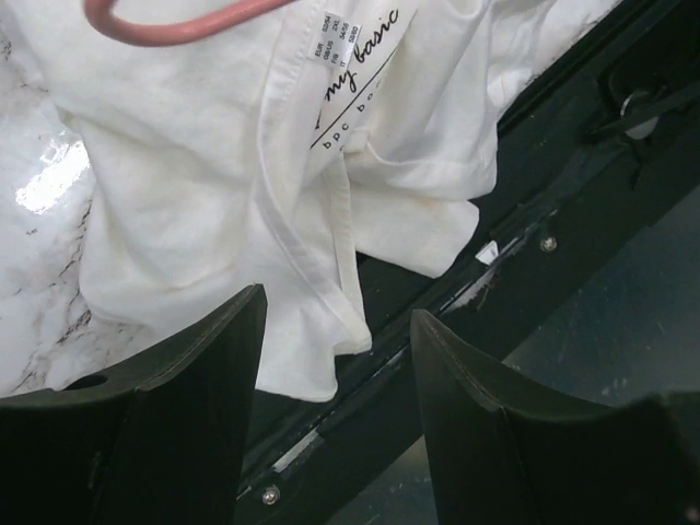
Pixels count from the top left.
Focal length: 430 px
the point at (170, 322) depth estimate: 205 mm.
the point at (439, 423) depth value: 104 mm.
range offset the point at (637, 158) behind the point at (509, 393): 206 mm.
